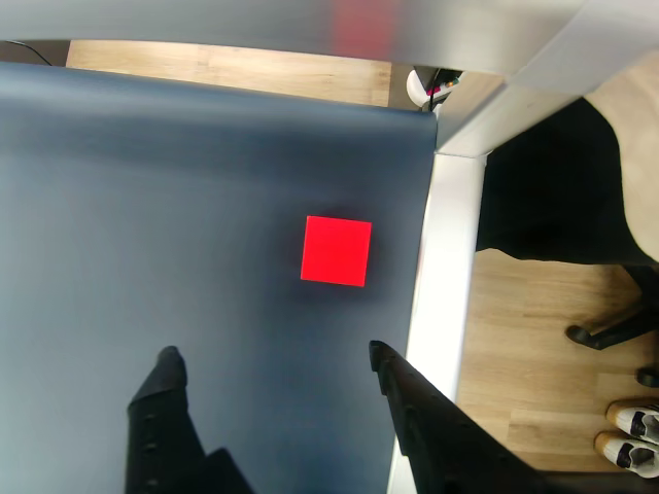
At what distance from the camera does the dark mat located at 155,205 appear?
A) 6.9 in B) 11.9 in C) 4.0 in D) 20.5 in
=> A) 6.9 in
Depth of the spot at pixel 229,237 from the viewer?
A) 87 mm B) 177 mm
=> B) 177 mm
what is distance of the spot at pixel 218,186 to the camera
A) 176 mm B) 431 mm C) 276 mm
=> A) 176 mm
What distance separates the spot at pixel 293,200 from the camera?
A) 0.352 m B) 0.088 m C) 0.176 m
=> C) 0.176 m
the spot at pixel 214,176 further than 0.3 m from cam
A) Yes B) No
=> B) No
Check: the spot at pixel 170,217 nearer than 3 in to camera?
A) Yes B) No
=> B) No
